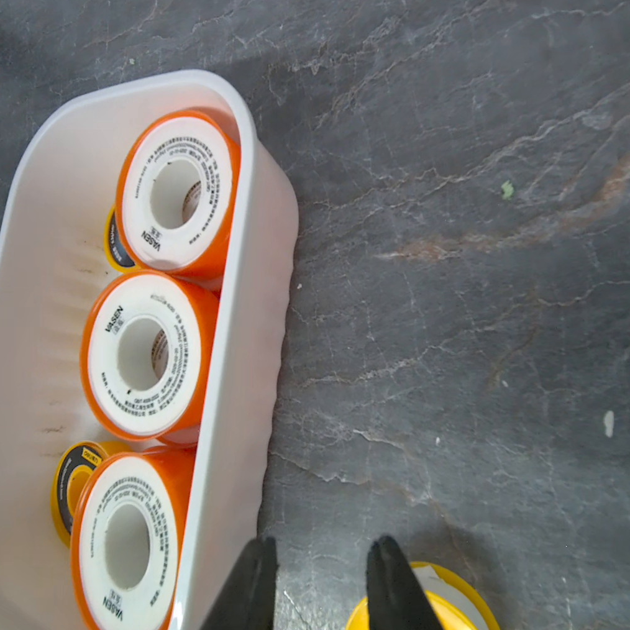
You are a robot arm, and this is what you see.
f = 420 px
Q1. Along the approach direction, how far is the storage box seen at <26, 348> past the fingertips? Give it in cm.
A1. 14.6

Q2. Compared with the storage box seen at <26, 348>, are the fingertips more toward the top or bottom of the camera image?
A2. bottom

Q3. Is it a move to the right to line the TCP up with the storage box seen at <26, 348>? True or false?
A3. false

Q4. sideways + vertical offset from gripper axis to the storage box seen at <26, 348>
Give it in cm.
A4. left 17.1; down 3.4

